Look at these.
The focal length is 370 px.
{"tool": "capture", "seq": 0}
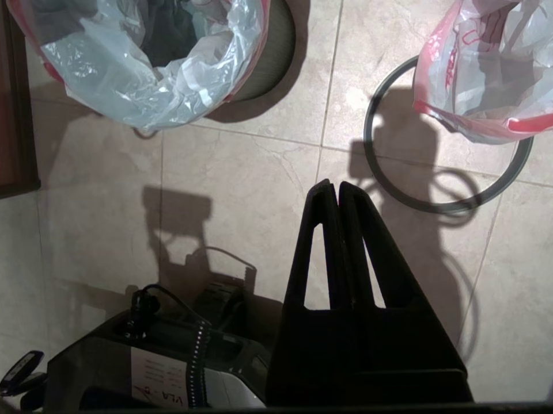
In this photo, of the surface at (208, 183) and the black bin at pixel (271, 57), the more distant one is the surface at (208, 183).
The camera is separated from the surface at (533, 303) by 58.6 cm.
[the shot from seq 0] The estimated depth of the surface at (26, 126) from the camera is 80.1 cm.
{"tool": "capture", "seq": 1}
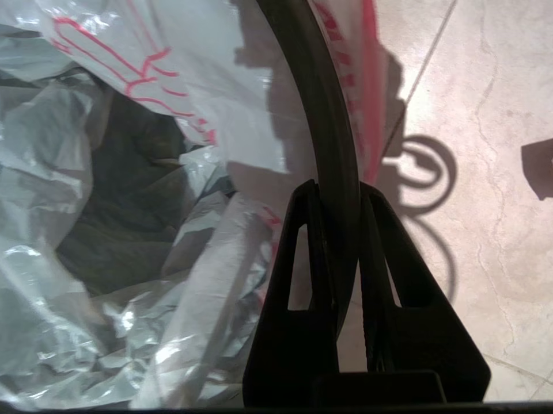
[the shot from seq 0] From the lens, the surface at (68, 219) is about 85.3 cm away.
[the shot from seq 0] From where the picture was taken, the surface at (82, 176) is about 81.1 cm away.
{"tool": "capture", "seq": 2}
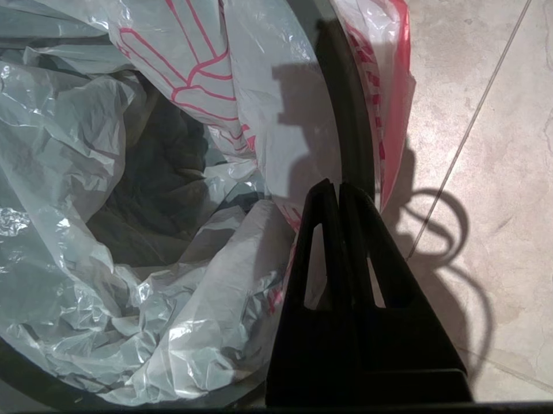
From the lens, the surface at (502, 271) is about 36.3 cm away.
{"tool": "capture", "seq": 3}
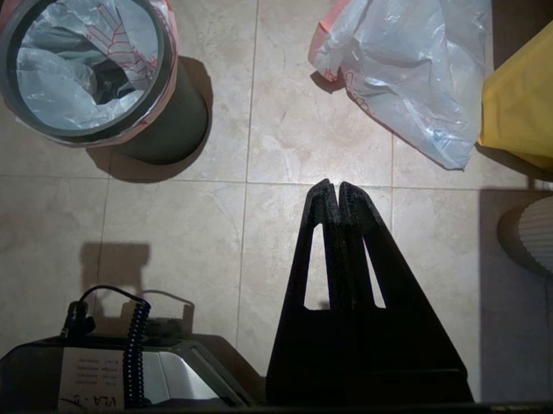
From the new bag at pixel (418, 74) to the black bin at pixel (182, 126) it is 43.6 cm.
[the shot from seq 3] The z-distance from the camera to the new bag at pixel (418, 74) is 62.3 cm.
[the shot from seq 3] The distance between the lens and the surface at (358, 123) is 76.7 cm.
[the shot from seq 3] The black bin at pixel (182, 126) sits 71.0 cm from the camera.
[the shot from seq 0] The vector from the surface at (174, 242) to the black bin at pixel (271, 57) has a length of 42.8 cm.
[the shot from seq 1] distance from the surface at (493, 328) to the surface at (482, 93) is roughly 28.1 cm
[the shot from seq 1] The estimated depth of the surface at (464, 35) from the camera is 34.2 cm.
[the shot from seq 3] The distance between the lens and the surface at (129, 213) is 82.2 cm.
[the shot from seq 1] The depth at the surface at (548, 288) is 40.1 cm.
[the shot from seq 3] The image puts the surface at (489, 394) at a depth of 66.2 cm.
